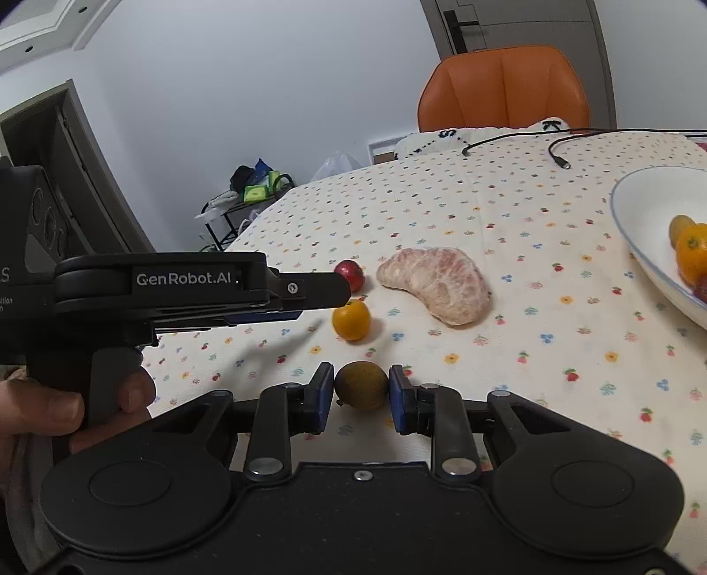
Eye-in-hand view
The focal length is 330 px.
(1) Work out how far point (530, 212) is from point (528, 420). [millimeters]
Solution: 231 mm
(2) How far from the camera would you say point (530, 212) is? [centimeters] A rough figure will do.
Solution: 26 cm
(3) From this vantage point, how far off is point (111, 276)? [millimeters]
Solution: 86 mm
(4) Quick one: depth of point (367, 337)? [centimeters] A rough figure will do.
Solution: 21 cm
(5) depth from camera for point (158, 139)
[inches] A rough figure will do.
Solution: 71 in
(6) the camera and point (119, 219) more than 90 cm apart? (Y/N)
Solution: Y
